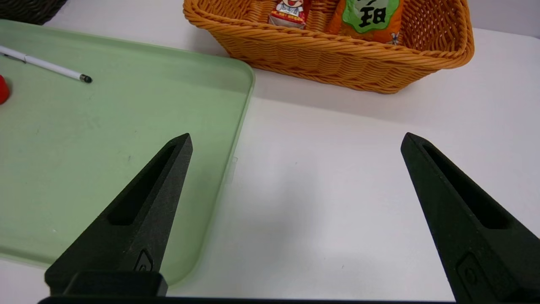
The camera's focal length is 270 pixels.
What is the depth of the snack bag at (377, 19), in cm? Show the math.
True size ≈ 8.1 cm
Edge pixels: (334, 15), (401, 22)
Size in pixels = sqrt((401 - 334)^2 + (22 - 15)^2) = 67 px
Distance = focal length * true size / size in pixels = 270 * 8.1 / 67 = 32.6 cm
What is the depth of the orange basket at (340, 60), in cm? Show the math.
True size ≈ 26.0 cm
Edge pixels: (223, 46), (473, 46)
Size in pixels = 473 - 223 = 250 px
Distance = focal length * true size / size in pixels = 270 * 26.0 / 250 = 28.1 cm
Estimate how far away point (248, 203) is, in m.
0.272
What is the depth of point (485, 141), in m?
0.316
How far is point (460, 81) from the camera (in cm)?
36.0
